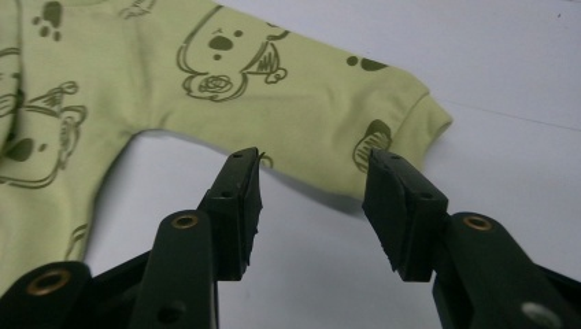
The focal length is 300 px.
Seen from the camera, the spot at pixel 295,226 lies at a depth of 6.0 inches.
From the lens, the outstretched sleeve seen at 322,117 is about 6.7 inches away.
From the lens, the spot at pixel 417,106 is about 6.0 inches away.
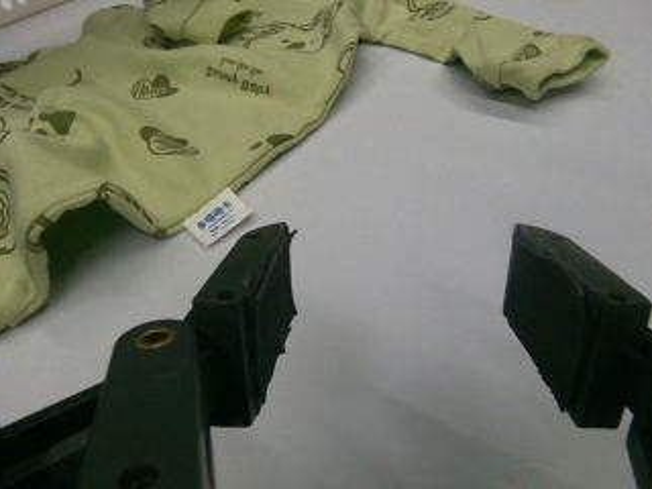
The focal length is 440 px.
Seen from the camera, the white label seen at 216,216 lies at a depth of 7.8 inches.
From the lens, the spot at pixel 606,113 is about 8.6 inches away.
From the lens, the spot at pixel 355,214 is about 7.5 inches away.
